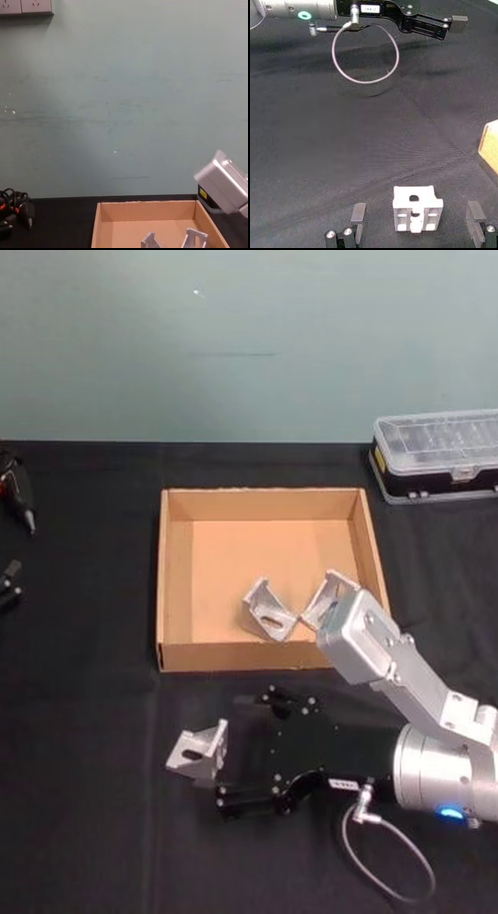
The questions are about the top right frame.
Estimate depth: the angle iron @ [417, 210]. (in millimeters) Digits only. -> 168
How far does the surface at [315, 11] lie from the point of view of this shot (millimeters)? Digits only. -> 278
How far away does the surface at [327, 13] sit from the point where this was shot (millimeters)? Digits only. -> 281
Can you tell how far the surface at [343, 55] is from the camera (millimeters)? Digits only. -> 417
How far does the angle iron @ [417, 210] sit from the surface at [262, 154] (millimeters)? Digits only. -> 183
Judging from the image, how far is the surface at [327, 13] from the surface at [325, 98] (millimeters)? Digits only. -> 106
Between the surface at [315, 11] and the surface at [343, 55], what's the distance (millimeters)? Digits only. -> 140
